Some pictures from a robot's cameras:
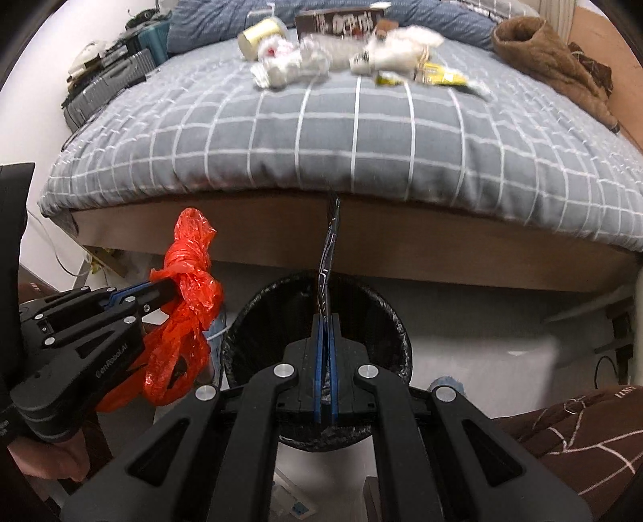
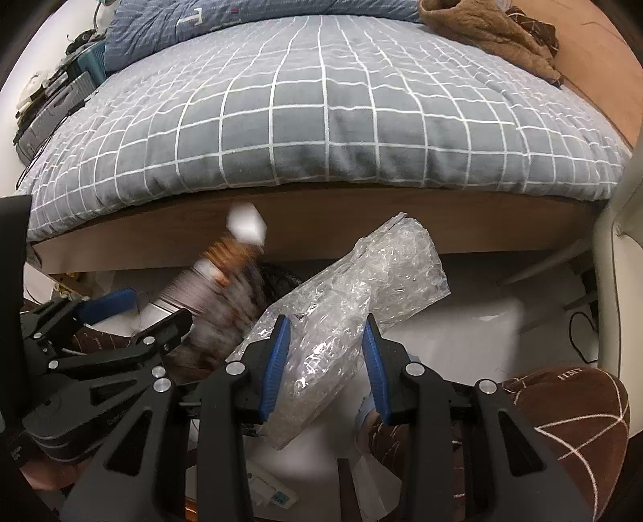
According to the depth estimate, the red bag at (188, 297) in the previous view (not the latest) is 0.156 metres from the camera.
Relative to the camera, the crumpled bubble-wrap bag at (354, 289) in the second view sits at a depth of 0.113 metres.
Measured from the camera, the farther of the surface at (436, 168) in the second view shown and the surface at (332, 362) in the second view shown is the surface at (436, 168) in the second view shown.
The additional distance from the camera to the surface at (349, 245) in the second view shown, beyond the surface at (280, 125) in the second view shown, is 0.180 metres.
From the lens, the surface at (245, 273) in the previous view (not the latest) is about 0.702 metres away.
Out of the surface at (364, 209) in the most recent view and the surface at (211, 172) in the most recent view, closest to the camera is the surface at (211, 172) in the most recent view.
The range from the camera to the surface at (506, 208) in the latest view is 0.291 metres.
